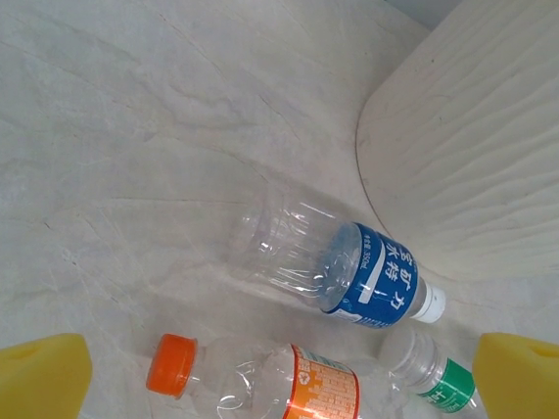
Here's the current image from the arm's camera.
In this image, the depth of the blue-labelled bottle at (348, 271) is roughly 243 mm.
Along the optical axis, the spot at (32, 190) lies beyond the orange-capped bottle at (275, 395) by 30 mm.
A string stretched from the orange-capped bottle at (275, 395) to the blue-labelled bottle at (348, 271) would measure 85 mm.
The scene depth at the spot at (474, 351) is 341 mm.
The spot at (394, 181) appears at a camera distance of 306 mm.
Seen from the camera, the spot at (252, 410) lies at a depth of 198 mm.
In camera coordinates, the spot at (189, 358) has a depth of 203 mm.
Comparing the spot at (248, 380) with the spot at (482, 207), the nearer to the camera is the spot at (248, 380).
